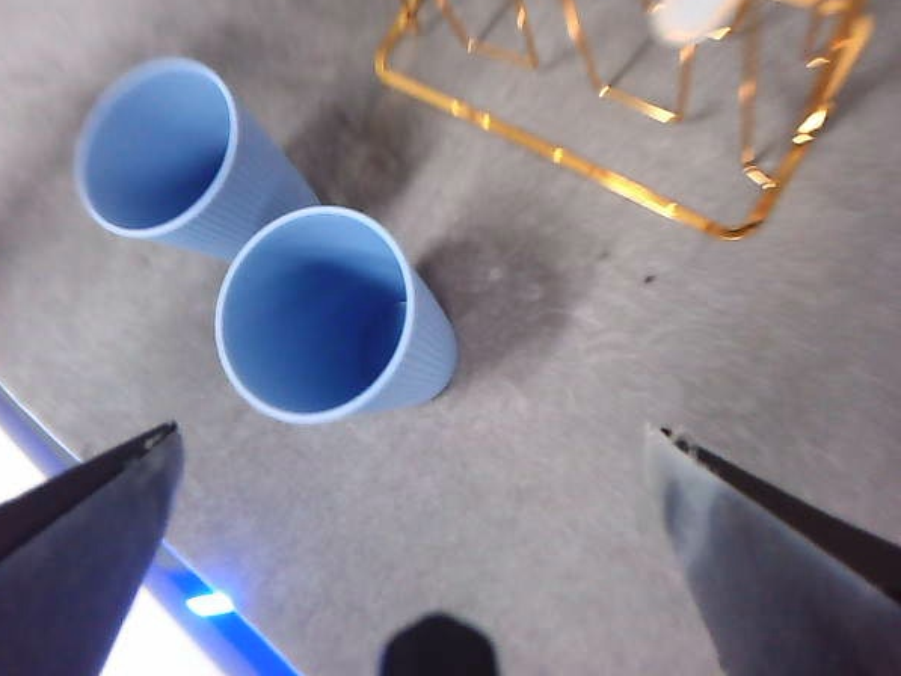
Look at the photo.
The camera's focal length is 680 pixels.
### If the centre marker had to be moved to sit on the gold rack @ (832, 58), should the marker go left or right?
A. left
B. right
B

### If I pad the canvas so the blue cup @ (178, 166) ends up centred, which side needs no padding, left or right?
A. left
B. right
B

